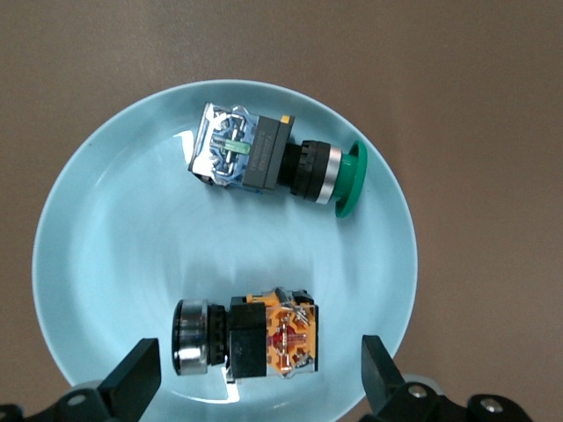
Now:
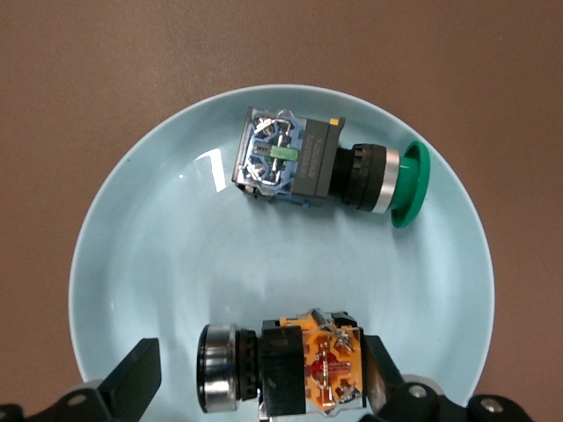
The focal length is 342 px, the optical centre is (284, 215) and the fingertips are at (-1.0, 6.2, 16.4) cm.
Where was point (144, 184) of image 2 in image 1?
[106, 167]
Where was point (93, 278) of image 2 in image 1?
[56, 251]
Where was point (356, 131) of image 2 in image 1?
[308, 126]
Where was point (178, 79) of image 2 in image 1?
[140, 64]
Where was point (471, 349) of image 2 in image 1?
[395, 321]
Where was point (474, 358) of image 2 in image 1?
[398, 329]
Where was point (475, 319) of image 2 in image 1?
[400, 297]
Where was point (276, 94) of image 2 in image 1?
[233, 88]
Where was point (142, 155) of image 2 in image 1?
[103, 140]
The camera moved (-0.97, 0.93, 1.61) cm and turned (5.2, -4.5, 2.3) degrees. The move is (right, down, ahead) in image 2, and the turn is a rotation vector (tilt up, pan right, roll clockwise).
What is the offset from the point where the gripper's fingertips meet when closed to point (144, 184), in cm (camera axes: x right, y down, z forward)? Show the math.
In image 1: (106, 167)
Lens distortion: small
Corrected for the turn = (106, 167) rotated by (-5.2, 4.5, -2.3) degrees = (139, 206)
Shift in y = 206 − 184 = 22 px
Pixels from centre = 206 − 215 = -9 px
Depth = (focal length × move down − pixels from centre × move ahead) / shift = (342 × 0.93 − (-9) × 1.61) / 22 = (318.06 − (-14.49)) / 22 = 332.55 / 22 = 15.1 cm
Right of the camera = (x − centre x) × depth / focal length = (144 − 284) × 15.1 / 342 = -6.2 cm
Down from the camera = (y − centre y) × depth / focal length = (184 − 215) × 15.1 / 342 = -1.4 cm
From the fingertips = (right, down, depth) − fingertips = (-6.2, -1.4, 15.1) − (-1.0, 6.2, 16.4) = (-5.2, -7.6, -1.3) cm
Between the fingers? no
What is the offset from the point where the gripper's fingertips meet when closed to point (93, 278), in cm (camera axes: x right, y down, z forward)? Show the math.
In image 1: (56, 251)
Lens distortion: small, but the shift is too small to rely on once the turn is undone
Depth ≈ 15.2 cm
Right of the camera = (x − centre x) × depth / focal length = (93 − 284) × 15.2 / 342 = -8.5 cm
Down from the camera = (y − centre y) × depth / focal length = (278 − 215) × 15.2 / 342 = 2.8 cm
From the fingertips = (right, down, depth) − fingertips = (-8.5, 2.8, 15.2) − (-1.0, 6.2, 16.4) = (-7.5, -3.4, -1.2) cm
Between the fingers? no
